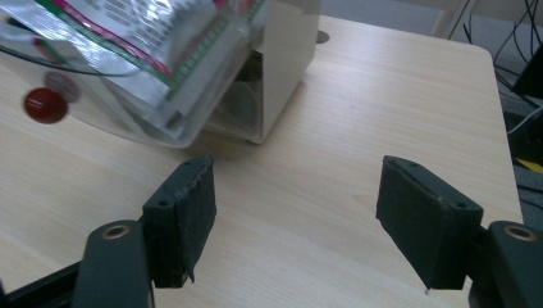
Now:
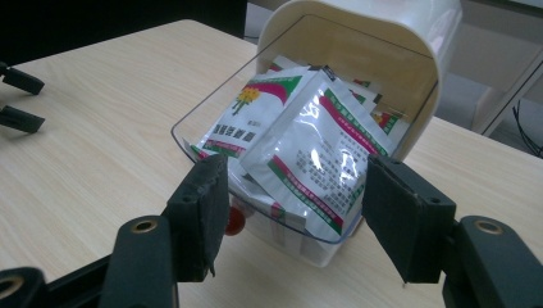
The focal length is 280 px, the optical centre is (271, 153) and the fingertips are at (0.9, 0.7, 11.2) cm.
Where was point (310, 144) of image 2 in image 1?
out of view
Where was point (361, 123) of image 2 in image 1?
out of view
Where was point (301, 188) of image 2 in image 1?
[94, 27]
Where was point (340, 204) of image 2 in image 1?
[153, 43]
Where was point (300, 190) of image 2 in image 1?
[92, 30]
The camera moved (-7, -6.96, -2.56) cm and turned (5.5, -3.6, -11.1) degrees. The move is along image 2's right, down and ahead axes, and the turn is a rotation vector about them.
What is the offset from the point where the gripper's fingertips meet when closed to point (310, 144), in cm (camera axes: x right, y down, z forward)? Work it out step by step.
In image 1: out of view, so can't triangulate
Depth ≈ 15.2 cm
Right of the camera = (x - centre x) · depth / focal length = (310 - 271) · 15.2 / 280 = 2.1 cm
Down from the camera = (y - centre y) · depth / focal length = (144 - 153) · 15.2 / 280 = -0.5 cm
From the fingertips = (right, down, depth) - fingertips = (2.1, -0.5, 15.2) - (0.9, 0.7, 11.2) = (1.2, -1.2, 4.0) cm
Between the fingers? no
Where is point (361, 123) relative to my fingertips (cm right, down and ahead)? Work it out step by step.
In image 1: out of view, so can't triangulate
Depth ≈ 17.0 cm
Right of the camera = (x - centre x) · depth / focal length = (361 - 271) · 17.0 / 280 = 5.5 cm
Down from the camera = (y - centre y) · depth / focal length = (123 - 153) · 17.0 / 280 = -1.8 cm
From the fingertips = (right, down, depth) - fingertips = (5.5, -1.8, 17.0) - (0.9, 0.7, 11.2) = (4.6, -2.5, 5.8) cm
Between the fingers? no
